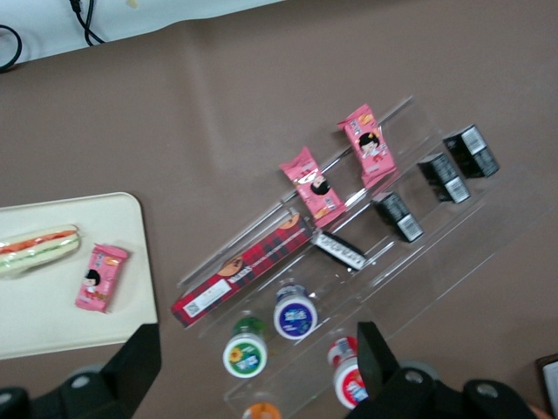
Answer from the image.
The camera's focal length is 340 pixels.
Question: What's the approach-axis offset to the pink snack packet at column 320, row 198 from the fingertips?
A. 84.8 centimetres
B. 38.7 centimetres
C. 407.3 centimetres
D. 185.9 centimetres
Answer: B. 38.7 centimetres

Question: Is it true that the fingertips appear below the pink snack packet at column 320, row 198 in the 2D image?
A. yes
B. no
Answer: A. yes

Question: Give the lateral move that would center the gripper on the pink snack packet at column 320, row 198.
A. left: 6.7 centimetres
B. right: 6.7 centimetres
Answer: B. right: 6.7 centimetres

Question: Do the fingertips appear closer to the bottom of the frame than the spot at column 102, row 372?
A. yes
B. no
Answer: B. no

